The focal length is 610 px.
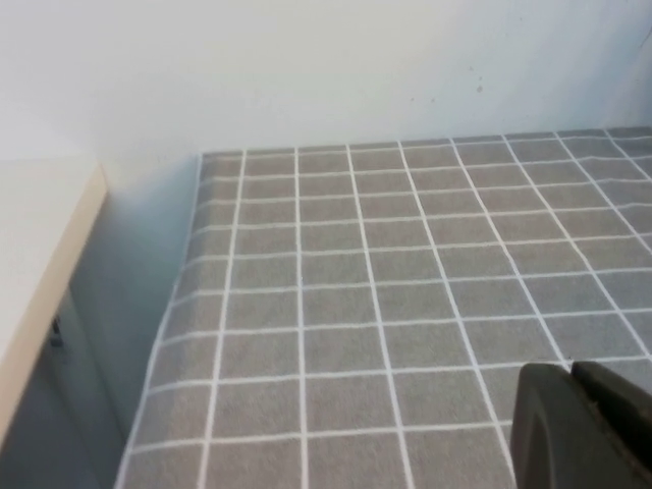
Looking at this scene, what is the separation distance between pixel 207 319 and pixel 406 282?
0.140 meters

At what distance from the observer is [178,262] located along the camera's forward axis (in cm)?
68.2

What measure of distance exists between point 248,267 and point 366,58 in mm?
233

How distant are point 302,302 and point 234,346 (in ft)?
0.192

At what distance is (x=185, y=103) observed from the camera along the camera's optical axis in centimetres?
57.6

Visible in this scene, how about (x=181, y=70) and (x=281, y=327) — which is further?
(x=181, y=70)

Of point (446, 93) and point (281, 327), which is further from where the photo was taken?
point (446, 93)

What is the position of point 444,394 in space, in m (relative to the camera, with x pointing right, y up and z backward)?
(0.069, -0.081, -0.349)

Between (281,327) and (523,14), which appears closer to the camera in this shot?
(281,327)

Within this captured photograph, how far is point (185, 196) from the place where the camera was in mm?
635

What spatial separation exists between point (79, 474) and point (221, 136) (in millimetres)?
482

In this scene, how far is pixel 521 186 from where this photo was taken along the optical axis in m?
0.529

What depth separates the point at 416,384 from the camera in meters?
0.356

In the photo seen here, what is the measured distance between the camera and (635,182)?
524mm

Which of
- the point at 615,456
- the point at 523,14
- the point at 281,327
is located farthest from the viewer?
the point at 523,14

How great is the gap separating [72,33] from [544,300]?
1.444 ft

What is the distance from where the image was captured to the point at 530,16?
546 millimetres

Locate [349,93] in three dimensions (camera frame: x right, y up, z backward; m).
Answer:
(0.026, 0.150, -0.579)

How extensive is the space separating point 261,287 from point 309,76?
23.0 centimetres

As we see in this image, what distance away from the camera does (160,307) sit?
718mm

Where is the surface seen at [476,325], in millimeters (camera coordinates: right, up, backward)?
(98, -47, -393)

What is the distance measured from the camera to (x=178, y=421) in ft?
1.130

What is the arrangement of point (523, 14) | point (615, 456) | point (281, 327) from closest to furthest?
point (615, 456)
point (281, 327)
point (523, 14)
